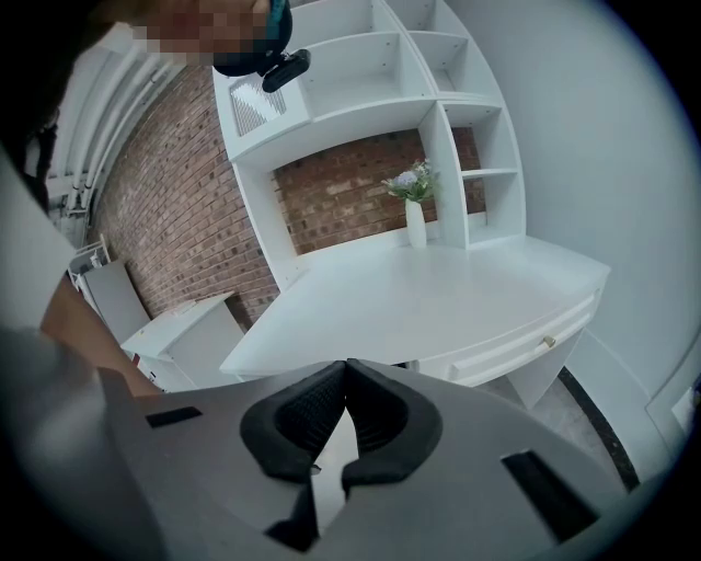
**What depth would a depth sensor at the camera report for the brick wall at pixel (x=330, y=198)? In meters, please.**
0.737 m

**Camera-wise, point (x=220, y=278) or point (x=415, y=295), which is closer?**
point (x=415, y=295)

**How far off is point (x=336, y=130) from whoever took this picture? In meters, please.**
0.464 m

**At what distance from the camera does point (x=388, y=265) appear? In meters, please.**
0.563 m

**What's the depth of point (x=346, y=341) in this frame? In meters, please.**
0.292 m

